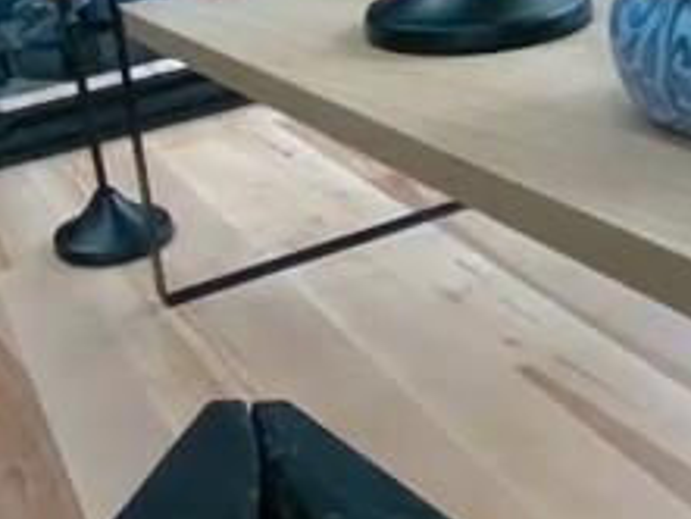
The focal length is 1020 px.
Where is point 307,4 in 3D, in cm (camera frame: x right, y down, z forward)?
(-1.5, -9.8, 39.3)

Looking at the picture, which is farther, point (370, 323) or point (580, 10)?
point (370, 323)

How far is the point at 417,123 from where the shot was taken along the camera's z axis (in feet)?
0.860

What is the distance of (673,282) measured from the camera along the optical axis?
19.1 cm

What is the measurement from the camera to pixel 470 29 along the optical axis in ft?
1.010

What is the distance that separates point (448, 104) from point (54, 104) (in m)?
0.565

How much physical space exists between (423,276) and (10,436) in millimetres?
209

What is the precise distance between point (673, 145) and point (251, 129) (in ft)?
1.682

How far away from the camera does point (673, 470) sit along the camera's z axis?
360 mm

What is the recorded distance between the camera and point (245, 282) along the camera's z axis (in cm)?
51.0

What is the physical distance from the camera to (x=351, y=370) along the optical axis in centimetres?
42.8

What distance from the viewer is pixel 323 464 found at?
0.087 metres

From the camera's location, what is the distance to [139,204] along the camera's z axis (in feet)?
1.903

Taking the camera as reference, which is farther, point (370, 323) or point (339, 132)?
point (370, 323)

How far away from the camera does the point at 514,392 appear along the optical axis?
407 mm

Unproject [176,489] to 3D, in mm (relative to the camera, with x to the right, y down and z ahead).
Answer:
(-14, 18, 80)

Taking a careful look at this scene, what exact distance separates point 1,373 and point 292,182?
237 mm

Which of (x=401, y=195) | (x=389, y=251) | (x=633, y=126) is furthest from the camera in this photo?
(x=401, y=195)

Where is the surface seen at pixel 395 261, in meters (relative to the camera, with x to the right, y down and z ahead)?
(0.023, 0.001, 0.519)

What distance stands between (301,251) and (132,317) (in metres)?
0.099

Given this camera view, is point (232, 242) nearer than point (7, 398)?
No

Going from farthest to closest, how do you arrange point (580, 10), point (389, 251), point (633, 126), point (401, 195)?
point (401, 195), point (389, 251), point (580, 10), point (633, 126)

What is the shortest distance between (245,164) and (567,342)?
0.285 meters
